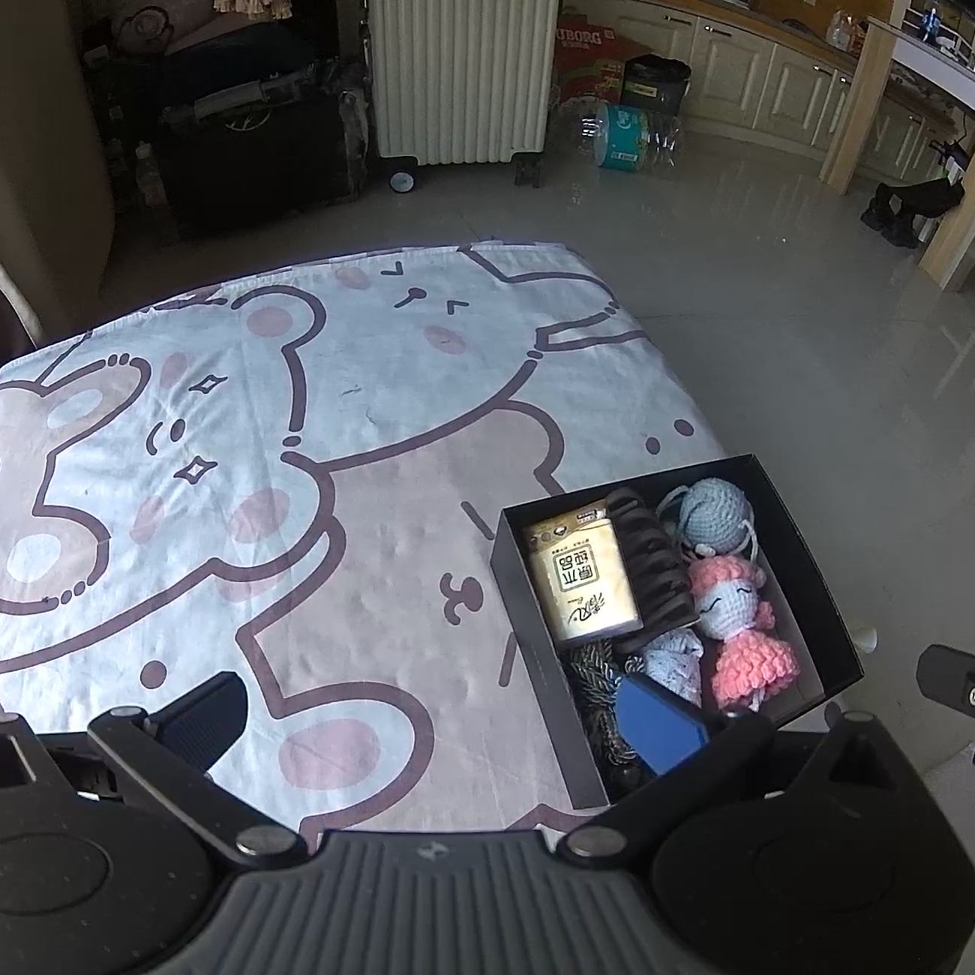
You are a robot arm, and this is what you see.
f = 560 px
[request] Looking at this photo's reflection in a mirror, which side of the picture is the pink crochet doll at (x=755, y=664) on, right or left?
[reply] left
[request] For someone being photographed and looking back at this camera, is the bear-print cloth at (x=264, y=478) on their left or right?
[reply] right
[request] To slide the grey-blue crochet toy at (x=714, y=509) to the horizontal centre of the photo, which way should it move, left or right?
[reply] left
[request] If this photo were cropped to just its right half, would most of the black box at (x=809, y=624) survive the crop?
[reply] yes
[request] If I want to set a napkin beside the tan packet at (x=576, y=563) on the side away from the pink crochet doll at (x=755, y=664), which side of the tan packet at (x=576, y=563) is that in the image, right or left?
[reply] left
